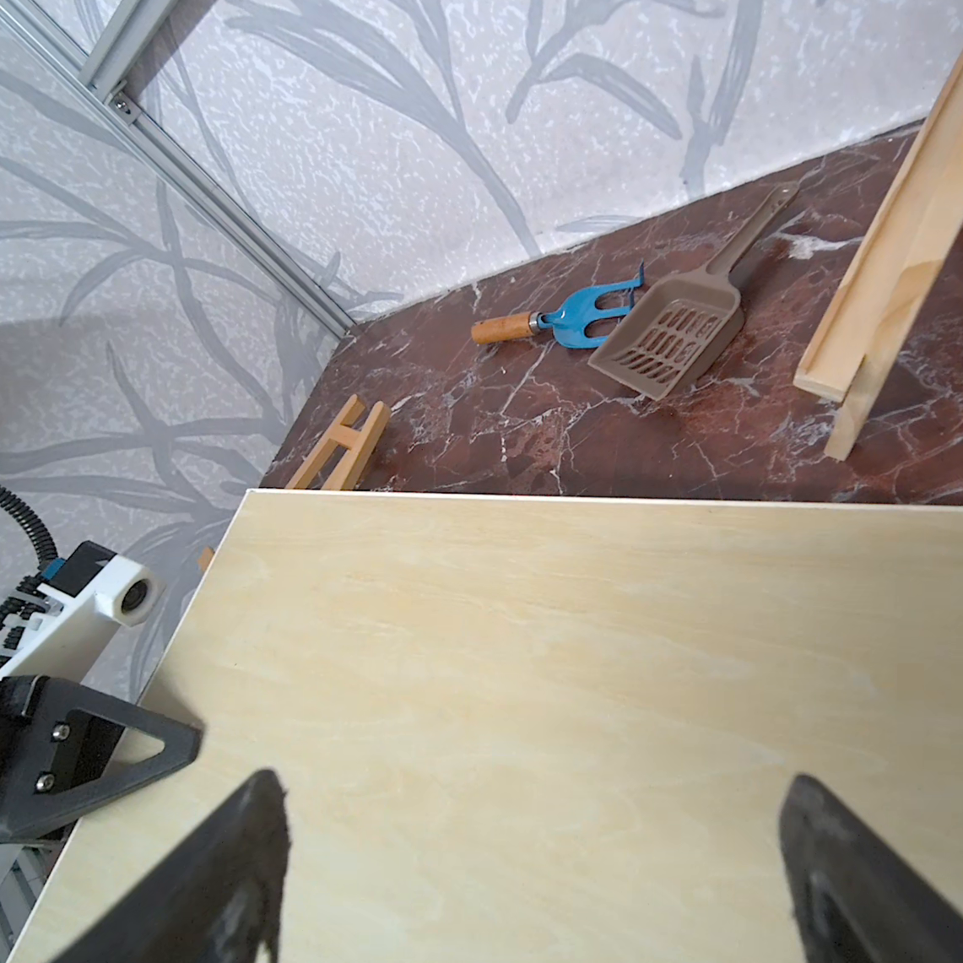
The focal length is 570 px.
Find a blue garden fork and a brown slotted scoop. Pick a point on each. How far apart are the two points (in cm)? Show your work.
Blue garden fork: at (576, 314), depth ≈ 53.1 cm
Brown slotted scoop: at (673, 335), depth ≈ 44.0 cm
Offset in the image plane ≈ 7.7 cm
Depth offset = 53.1 - 44.0 = 9.1 cm
Total distance = √(offset in the image plane² + depth offset²) = √(7.7² + 9.1²) = 11.9 cm
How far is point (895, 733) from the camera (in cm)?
21.5
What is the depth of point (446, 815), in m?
0.244
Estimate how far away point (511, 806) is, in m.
0.239
